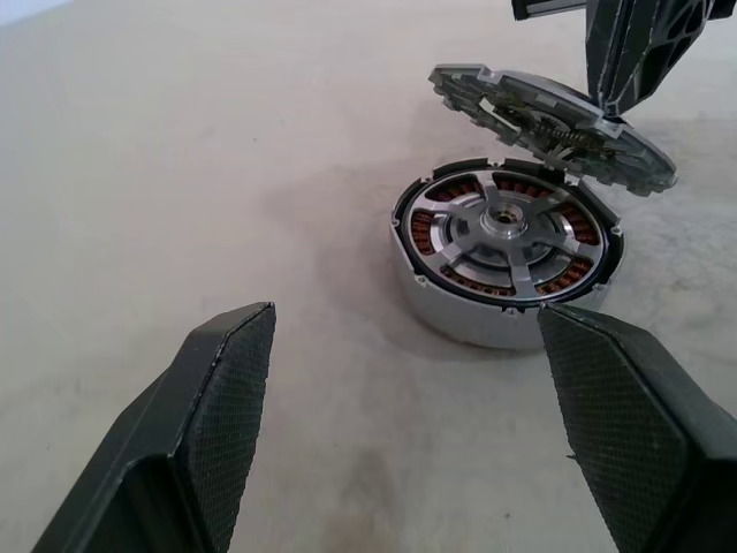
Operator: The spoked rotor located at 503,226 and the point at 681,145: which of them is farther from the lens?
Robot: The point at 681,145, it's more distant.
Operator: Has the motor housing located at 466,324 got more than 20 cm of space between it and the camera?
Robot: Nope.
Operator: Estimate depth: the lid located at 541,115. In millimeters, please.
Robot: Maybe 144 mm.
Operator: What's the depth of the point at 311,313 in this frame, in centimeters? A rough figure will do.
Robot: 17 cm.
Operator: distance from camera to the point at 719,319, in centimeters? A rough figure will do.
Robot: 16 cm from the camera.
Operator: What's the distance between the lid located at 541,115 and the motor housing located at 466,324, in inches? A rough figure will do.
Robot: That's roughly 3 in.
